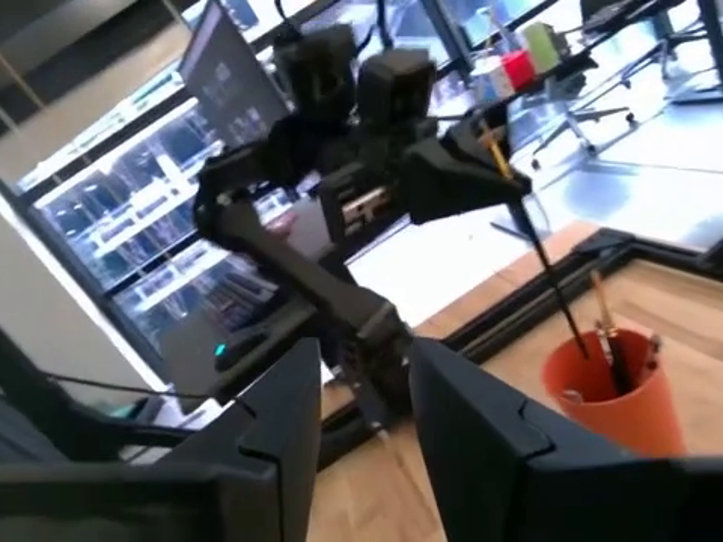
Measured at the fingertips, my distance to the red cup is 324mm.
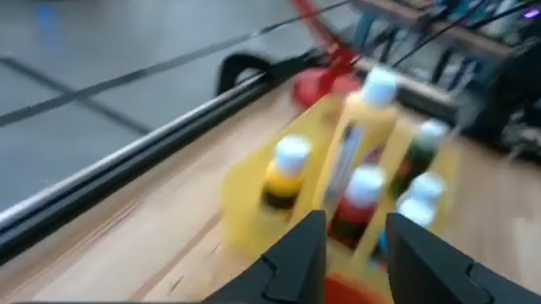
Measured at the fingertips, my distance to the yellow tray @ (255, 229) is 209mm.
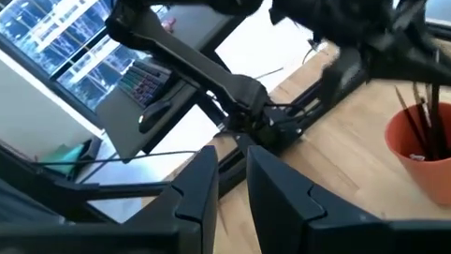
Measured at the fingertips, my distance to the red cup is 332mm.
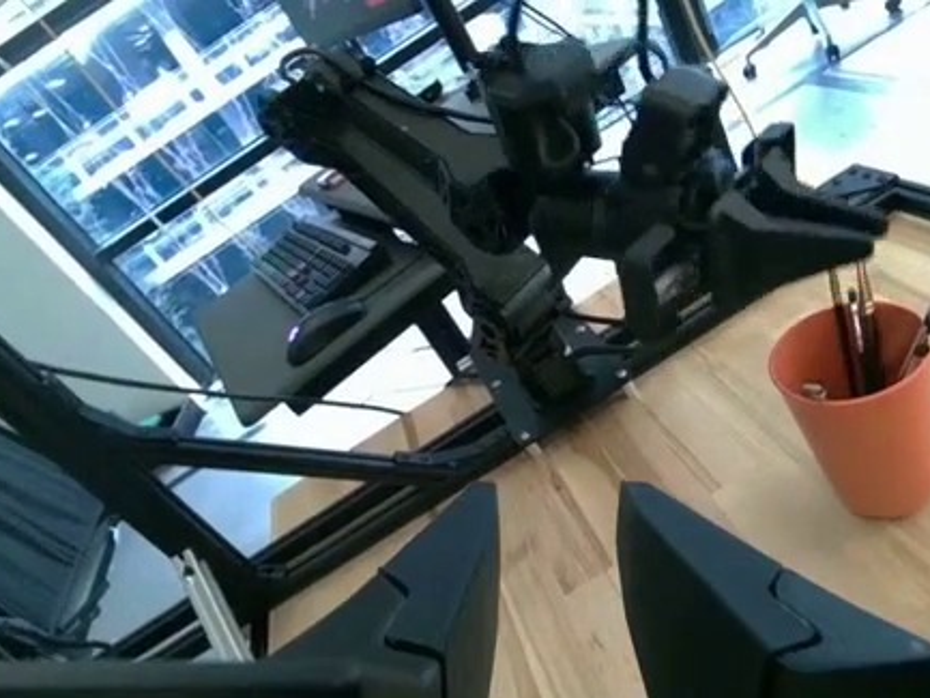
Measured at the fingertips, my distance to the red cup is 325mm.
